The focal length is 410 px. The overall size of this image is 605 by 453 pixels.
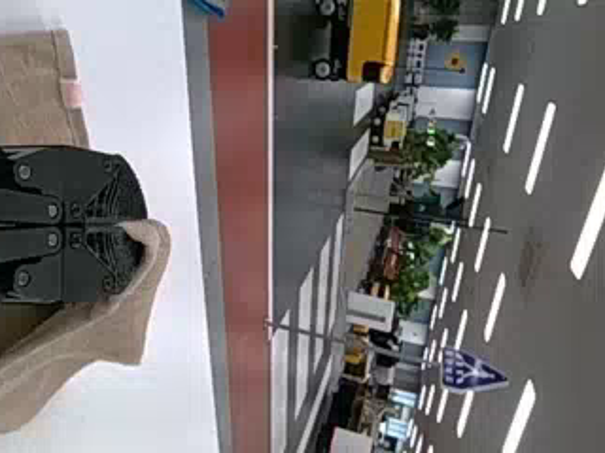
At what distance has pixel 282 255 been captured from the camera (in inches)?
157.72

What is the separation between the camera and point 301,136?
4.050 metres

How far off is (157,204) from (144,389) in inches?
11.14

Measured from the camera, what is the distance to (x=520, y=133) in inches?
289.84

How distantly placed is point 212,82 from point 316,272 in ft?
12.459

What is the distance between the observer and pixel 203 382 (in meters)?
0.785

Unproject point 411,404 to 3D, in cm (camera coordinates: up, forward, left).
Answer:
(-549.8, 1270.4, -332.1)

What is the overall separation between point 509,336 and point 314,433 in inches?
158.79

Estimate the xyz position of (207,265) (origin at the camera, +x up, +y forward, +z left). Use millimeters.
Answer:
(-236, 2473, 584)

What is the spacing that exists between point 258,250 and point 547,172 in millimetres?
4291

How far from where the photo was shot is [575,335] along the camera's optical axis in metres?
3.899

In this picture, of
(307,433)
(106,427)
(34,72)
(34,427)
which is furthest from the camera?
(307,433)

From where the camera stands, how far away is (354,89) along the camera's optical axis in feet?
20.666

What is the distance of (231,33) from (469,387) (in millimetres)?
2968

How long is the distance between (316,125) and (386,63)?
1.036 meters

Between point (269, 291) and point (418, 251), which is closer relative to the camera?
point (269, 291)

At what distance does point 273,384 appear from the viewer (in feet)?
14.462

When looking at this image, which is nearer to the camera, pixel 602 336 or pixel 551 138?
pixel 602 336

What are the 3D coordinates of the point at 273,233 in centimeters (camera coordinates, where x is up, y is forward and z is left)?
(-5.8, 363.9, 26.6)

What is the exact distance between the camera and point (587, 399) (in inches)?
138.10

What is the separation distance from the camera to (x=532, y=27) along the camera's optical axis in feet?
25.348

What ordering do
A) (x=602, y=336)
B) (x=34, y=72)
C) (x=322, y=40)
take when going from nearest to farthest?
(x=34, y=72), (x=602, y=336), (x=322, y=40)

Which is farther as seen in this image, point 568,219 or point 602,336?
point 568,219
